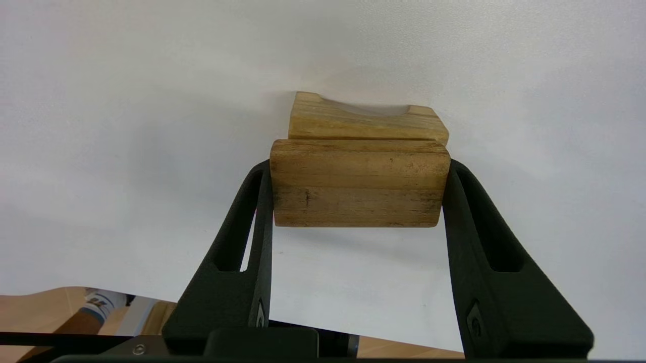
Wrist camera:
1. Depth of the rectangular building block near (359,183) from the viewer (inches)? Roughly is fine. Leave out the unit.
5
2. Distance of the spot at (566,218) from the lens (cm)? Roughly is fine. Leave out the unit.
19
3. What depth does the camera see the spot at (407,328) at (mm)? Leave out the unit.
223
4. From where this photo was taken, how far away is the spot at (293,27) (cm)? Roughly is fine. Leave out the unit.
14
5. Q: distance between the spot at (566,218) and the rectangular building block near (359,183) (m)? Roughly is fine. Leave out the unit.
0.14
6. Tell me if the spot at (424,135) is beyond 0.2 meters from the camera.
Nope
